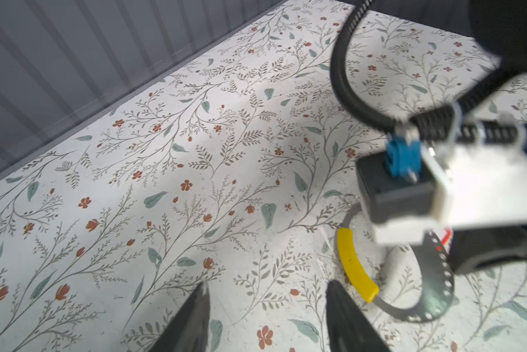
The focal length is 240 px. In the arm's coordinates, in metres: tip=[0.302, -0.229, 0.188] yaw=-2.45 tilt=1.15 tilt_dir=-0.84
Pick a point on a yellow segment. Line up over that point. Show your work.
Yellow segment: at (368, 288)
Where the gripper would land: (282, 336)
Offset right in the image ~ 0.086 m
Offset up in the image ~ 0.033 m
Image right, in the arm's axes = (cos(yaw), sin(yaw)) = (cos(-2.45), sin(-2.45)) = (-0.770, -0.638)
Image up, in the arm's axes = (-sin(yaw), cos(yaw)) = (0.638, -0.770)
Move = offset right * image right + offset up * image up = 0.086 * (-0.770, -0.638) + 0.033 * (0.638, -0.770) = (-0.045, -0.080) m
Goal = tip + move = (0.302, -0.229) + (-0.045, -0.080) = (0.257, -0.309) m
Length of the move = sqrt((-0.045)**2 + (-0.080)**2) = 0.092 m
Lined up before moving (within 0.02 m)? 0.092 >= 0.02, so no
